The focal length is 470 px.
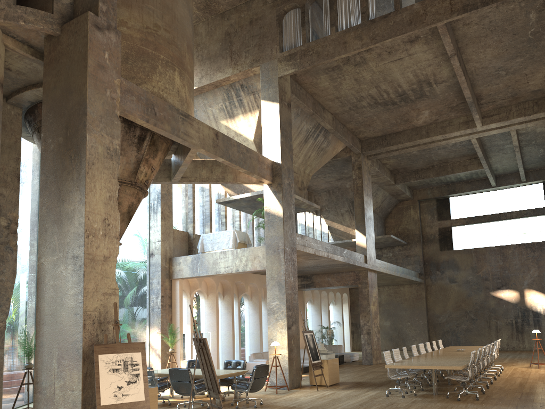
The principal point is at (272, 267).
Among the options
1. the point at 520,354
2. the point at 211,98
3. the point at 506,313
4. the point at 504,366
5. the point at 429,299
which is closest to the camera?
the point at 211,98

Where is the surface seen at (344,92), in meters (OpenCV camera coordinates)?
(2.42, -5.86, 15.67)

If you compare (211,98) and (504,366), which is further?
(504,366)

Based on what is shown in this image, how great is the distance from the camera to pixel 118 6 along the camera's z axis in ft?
30.5

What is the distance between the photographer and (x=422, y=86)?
15413 millimetres

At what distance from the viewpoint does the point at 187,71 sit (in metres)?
10.6

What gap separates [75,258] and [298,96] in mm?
10507

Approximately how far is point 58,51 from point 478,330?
79.8ft

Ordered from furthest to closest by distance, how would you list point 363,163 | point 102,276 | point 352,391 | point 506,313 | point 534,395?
1. point 506,313
2. point 363,163
3. point 352,391
4. point 534,395
5. point 102,276

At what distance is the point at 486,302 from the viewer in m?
25.5

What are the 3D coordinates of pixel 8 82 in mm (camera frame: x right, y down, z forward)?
(-5026, -3516, 8895)

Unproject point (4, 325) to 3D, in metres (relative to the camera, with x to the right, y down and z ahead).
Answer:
(-5.33, 1.15, 9.31)

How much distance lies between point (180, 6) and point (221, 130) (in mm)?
5526

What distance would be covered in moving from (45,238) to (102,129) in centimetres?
186

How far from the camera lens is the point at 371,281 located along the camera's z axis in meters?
19.4

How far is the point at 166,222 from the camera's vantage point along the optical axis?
15567mm

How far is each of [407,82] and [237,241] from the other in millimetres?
7509

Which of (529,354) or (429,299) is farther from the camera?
(429,299)

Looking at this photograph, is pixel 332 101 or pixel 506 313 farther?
pixel 506 313

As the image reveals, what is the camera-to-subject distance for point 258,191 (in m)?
16.0

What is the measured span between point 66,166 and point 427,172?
20224mm

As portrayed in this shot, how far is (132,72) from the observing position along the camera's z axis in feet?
30.4

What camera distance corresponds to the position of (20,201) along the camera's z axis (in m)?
43.4
